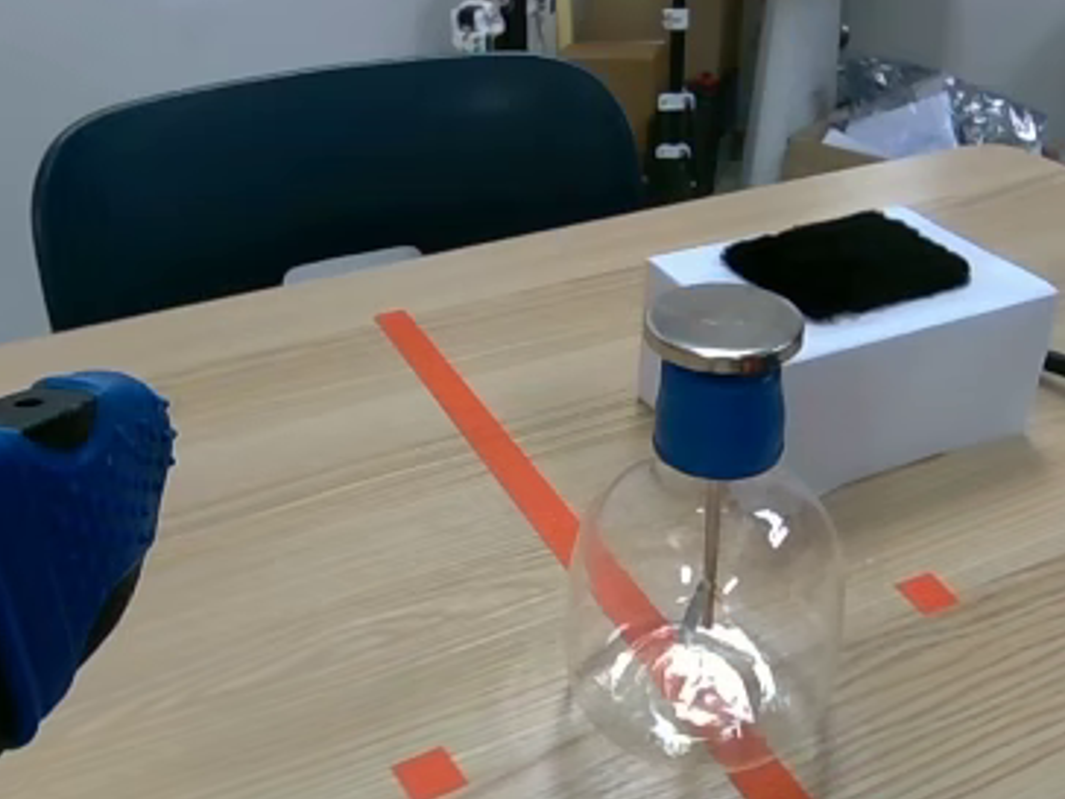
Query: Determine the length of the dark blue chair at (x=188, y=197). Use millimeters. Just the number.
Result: 427
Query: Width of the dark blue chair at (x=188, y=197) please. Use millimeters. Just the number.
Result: 134
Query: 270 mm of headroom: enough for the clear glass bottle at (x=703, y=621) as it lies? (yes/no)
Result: yes
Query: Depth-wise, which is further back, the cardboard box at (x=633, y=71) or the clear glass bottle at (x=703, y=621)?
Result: cardboard box
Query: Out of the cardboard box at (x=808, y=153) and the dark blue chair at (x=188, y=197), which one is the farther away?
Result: cardboard box
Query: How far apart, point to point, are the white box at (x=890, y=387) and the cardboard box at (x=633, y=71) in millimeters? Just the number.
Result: 2130
